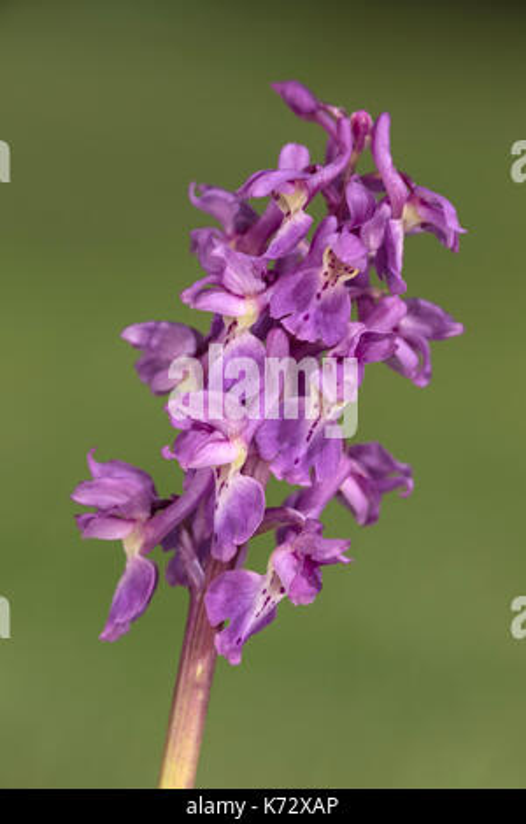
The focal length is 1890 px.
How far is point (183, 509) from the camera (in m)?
0.223
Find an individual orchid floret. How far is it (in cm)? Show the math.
Pixel: (125, 525)
Edge pixels: (111, 461), (127, 632)
Apparent size = √((127 - 111)² + (632 - 461)²) = 172 px
True size ≈ 2.0 cm
Depth = focal length × true size / apparent size = 1890 × 2.0 / 172 = 22.0 cm
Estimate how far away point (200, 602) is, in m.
0.220
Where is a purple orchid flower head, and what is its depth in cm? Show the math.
Pixel: (277, 376)
Edge pixels: (114, 639), (372, 118)
Apparent size = √((372 - 114)² + (639 - 118)²) = 581 px
True size ≈ 6.7 cm
Depth = focal length × true size / apparent size = 1890 × 6.7 / 581 = 21.8 cm
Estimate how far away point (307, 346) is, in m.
0.217
